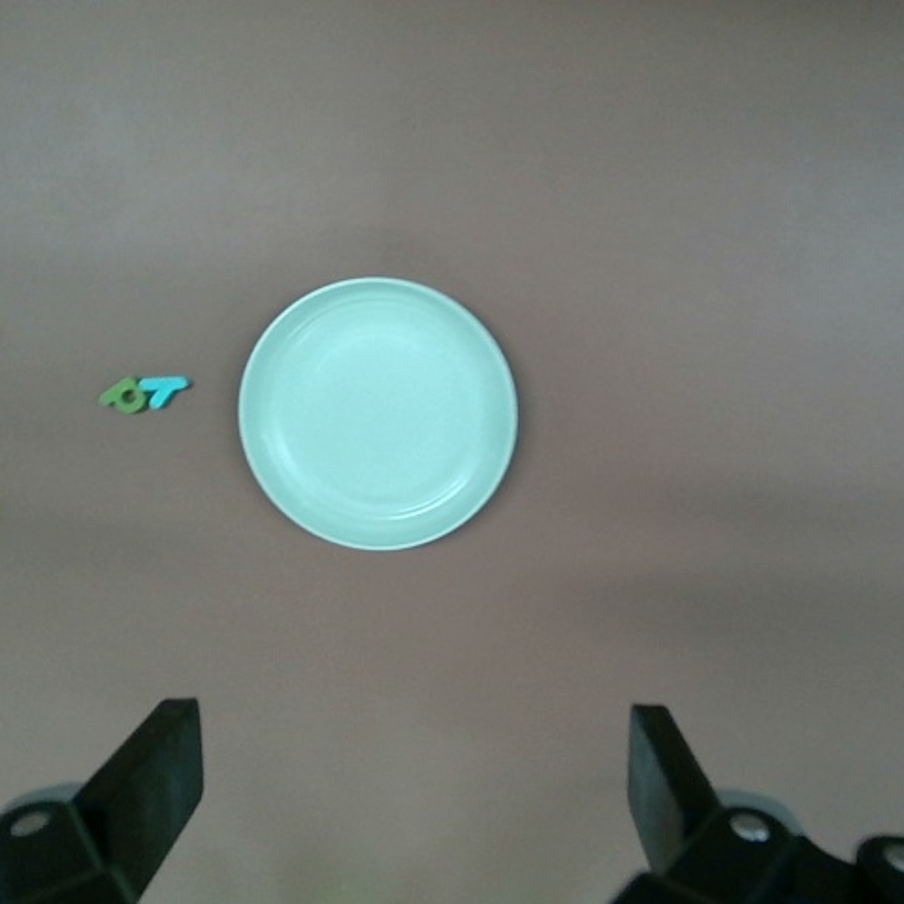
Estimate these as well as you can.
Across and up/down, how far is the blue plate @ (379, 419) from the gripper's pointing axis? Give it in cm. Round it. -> Left by 5cm, then up by 4cm
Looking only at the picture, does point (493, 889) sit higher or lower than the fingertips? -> Lower
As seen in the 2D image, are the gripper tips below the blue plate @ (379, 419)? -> Yes
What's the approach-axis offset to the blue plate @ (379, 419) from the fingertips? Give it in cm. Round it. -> 39cm
